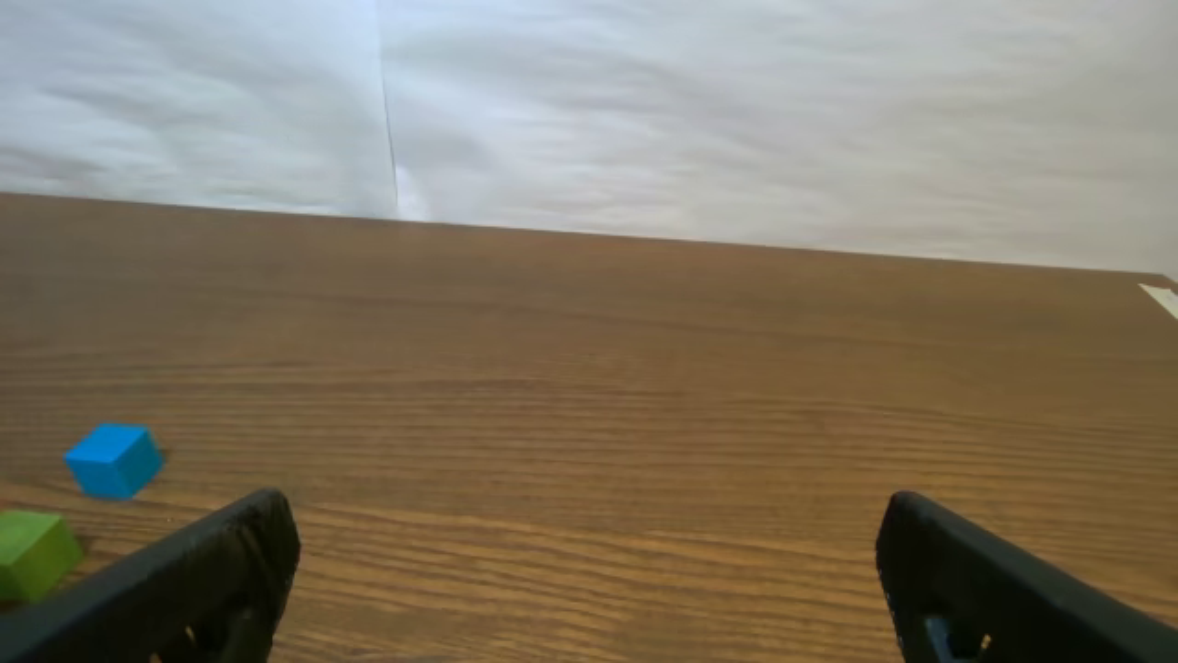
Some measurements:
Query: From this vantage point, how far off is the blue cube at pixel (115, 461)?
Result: 0.302 m
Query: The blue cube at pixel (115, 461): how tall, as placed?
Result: 0.027 m
